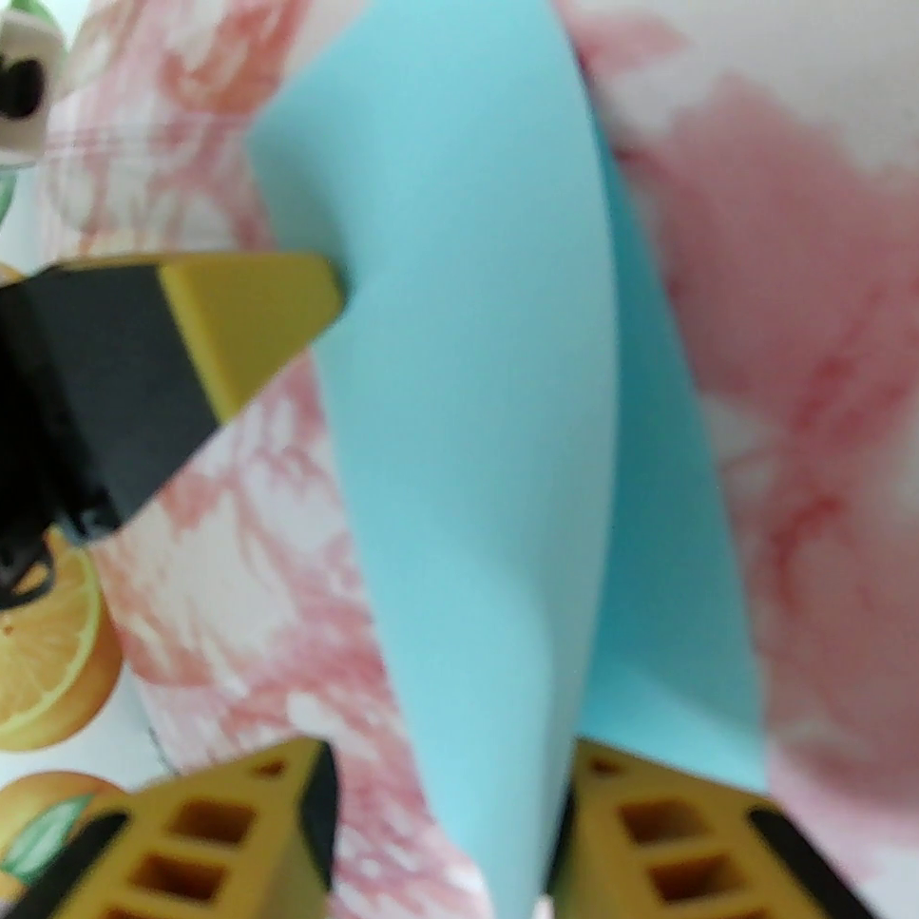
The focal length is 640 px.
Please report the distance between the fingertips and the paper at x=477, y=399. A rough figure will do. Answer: About 7 cm.
